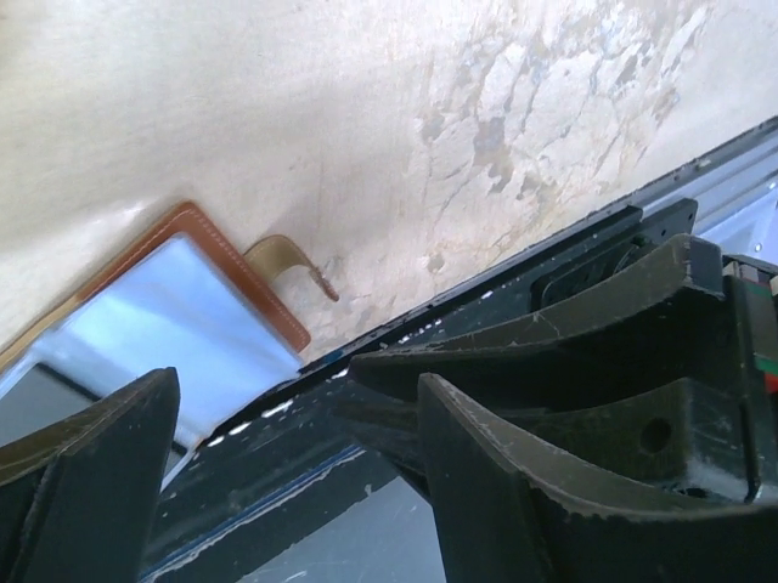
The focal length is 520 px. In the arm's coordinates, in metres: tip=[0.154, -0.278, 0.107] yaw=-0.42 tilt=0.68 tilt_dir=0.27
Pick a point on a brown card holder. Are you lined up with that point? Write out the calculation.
Brown card holder: pixel (185, 219)
Spot straight below the gripper: (197, 285)
Offset right in the image: about 0.003 m
Offset up in the image: about 0.023 m
Image right, in the arm's axes = (cos(yaw), sin(yaw)) = (cos(-0.42), sin(-0.42)) = (0.913, -0.408)
Image up, in the arm's axes = (-sin(yaw), cos(yaw)) = (0.408, 0.913)
Move = offset right * image right + offset up * image up = 0.003 * (0.913, -0.408) + 0.023 * (0.408, 0.913) = (0.012, 0.020) m
Goal = tip + move = (0.154, -0.278) + (0.012, 0.020) = (0.166, -0.258) m
Distance to move = sqrt(0.012^2 + 0.020^2) = 0.023 m
Lined up (within 0.02 m)? 0.023 >= 0.02, so no
